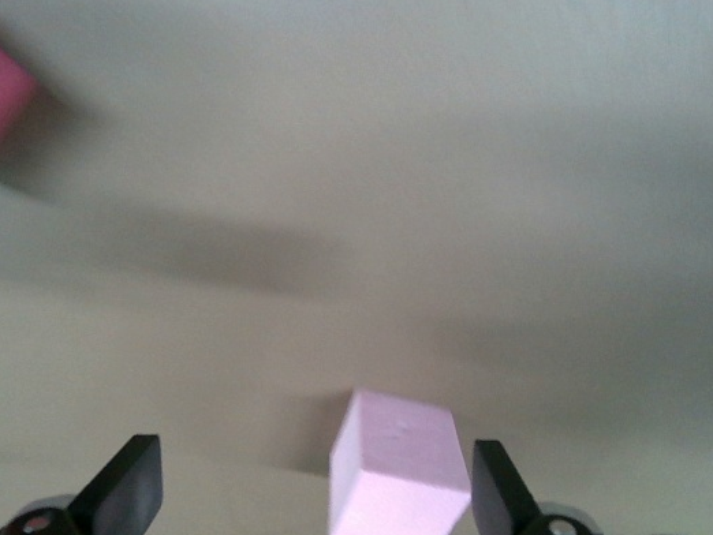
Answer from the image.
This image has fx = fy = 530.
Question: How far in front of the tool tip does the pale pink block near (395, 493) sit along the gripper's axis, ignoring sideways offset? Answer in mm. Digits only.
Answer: 92

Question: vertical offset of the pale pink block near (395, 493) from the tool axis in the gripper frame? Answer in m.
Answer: down by 0.059

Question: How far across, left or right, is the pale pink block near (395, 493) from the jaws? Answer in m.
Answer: right by 0.032

